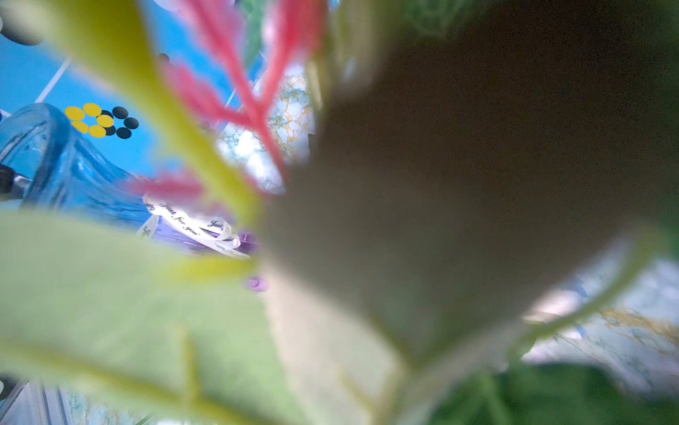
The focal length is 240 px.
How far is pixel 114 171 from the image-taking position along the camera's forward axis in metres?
0.392

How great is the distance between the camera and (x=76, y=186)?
36.9 centimetres

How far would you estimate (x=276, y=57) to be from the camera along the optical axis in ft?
0.290

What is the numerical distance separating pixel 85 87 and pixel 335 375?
49.0 centimetres

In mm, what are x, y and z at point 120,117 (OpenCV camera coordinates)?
(-362, -131, 368)

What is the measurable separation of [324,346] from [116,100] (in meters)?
0.492

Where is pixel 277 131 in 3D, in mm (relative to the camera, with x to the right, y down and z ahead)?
(-119, -113, 378)

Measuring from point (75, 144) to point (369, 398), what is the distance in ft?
1.694

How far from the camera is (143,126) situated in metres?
0.393

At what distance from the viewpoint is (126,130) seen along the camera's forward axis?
0.379m

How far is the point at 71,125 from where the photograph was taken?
1.102 ft

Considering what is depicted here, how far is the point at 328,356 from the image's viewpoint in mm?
66

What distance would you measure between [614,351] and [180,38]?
622 mm

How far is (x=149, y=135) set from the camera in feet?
1.327

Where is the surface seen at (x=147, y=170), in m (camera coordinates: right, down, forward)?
(-0.368, -0.063, 0.423)

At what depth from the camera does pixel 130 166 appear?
404mm
